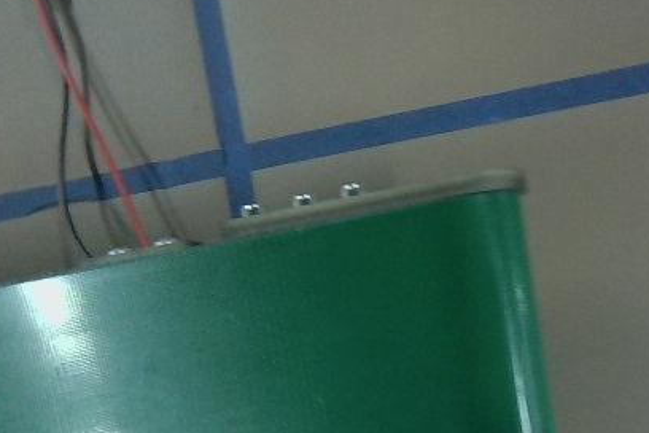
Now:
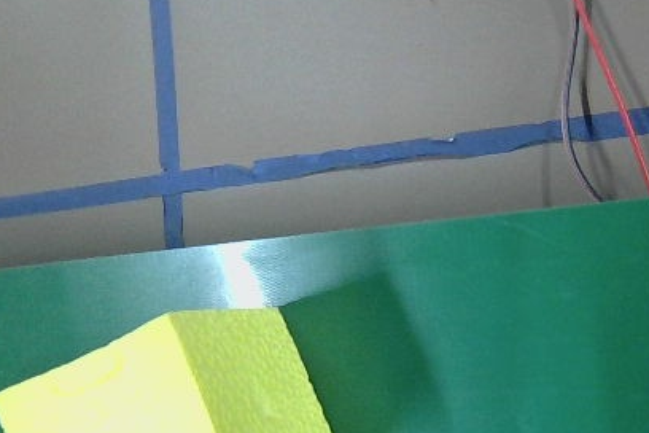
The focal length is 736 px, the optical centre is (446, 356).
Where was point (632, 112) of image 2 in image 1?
[134, 170]
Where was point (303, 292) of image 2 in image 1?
out of view
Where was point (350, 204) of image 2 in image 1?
out of view
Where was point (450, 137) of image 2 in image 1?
out of view
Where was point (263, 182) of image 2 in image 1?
out of view
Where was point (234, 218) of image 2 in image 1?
out of view
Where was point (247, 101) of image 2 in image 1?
out of view
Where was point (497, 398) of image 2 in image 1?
out of view
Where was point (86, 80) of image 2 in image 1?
out of view
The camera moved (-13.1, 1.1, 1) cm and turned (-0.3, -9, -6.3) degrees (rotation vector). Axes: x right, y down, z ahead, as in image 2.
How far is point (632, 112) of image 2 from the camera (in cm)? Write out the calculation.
Same point in image 1: (134, 170)
Lens distortion: small
Corrected for the turn = (134, 170) rotated by (0.3, 9, 6.3) degrees = (283, 150)
Disparity in x = 283 − 632 = -349 px
Pixels from centre = 283 − 446 = -163 px
Depth = (focal length × move right − pixels from centre × move ahead) ÷ disparity = (736 × (-13.1) − (-163) × 1) ÷ (-349) = (-9641.6 − (-163)) ÷ (-349) = -9478.6 ÷ (-349) = 27.2 cm
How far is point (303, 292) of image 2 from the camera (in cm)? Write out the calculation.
Same point in image 1: out of view, so can't triangulate
Estimated depth ≈ 23.5 cm
